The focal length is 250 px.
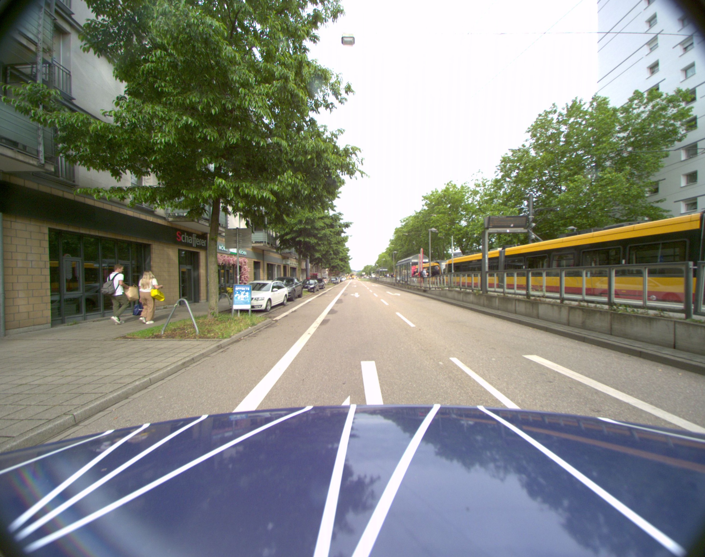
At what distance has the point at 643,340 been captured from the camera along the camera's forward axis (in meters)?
4.49

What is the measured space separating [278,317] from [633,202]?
3576cm

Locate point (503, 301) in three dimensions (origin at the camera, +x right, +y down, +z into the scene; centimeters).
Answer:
(528, 71, 872)

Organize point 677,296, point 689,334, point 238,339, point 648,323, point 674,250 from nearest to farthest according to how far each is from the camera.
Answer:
point 689,334
point 648,323
point 238,339
point 677,296
point 674,250

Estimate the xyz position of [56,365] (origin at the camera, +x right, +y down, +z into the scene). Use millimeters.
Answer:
(-5670, 1606, 4720)

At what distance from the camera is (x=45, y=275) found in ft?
23.5

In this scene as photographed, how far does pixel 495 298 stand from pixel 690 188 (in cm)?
3448

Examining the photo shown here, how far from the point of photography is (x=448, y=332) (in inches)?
277

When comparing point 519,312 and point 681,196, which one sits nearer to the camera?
point 519,312

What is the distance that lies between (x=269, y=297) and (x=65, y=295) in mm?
6626

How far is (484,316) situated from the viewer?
9.12m

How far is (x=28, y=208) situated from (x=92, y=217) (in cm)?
162

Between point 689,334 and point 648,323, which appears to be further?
point 648,323

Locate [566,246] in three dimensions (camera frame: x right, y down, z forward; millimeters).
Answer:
(11225, -1833, 13094)

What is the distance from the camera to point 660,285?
899 centimetres

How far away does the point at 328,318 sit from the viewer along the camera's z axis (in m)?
10.5

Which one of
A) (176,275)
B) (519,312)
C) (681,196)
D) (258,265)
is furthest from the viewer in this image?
(681,196)

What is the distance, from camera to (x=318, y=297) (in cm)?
2045

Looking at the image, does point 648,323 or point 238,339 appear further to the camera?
point 238,339

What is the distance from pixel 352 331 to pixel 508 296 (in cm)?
560

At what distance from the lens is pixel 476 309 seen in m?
10.2

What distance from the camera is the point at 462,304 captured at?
1203cm

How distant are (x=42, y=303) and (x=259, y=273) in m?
16.8
